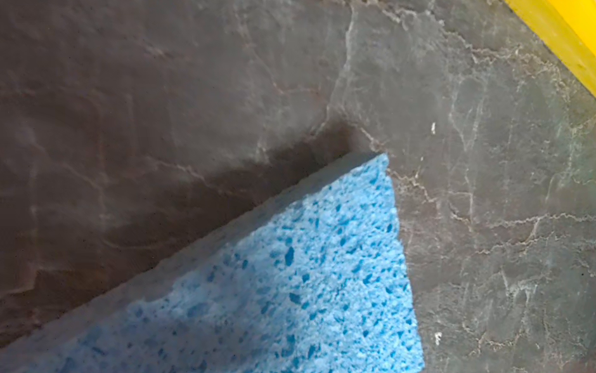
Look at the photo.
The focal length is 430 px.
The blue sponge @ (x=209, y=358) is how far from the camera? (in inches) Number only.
3.9

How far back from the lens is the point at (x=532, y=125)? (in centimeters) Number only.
20.2

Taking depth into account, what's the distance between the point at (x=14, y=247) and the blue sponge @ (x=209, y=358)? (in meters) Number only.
0.050

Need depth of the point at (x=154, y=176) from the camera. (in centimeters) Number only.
10.5

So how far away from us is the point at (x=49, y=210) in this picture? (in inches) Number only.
3.6

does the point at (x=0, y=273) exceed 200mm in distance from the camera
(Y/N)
N.

